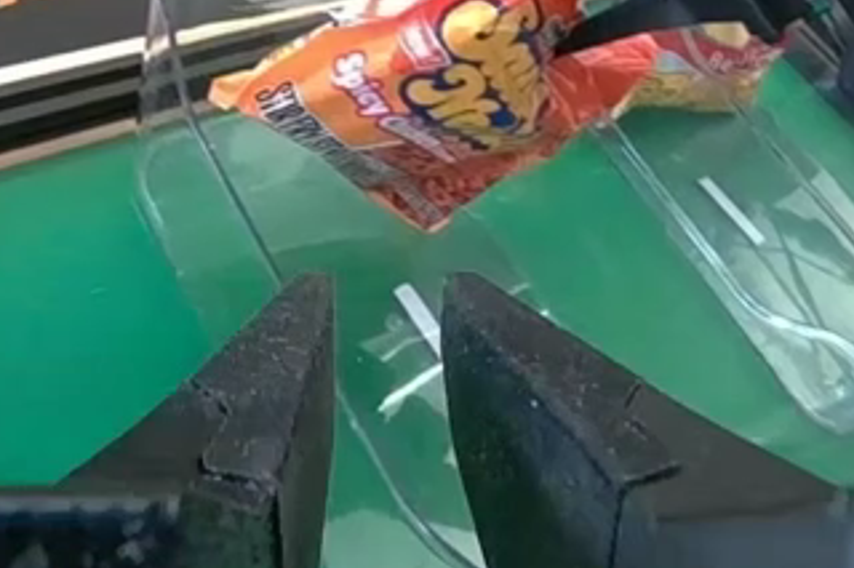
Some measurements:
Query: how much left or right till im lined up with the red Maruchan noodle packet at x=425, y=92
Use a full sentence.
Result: Lining my fingers up with the red Maruchan noodle packet at x=425, y=92 takes a sideways move of 26 mm to the right.
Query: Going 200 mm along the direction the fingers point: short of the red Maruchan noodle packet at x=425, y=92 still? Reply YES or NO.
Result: NO
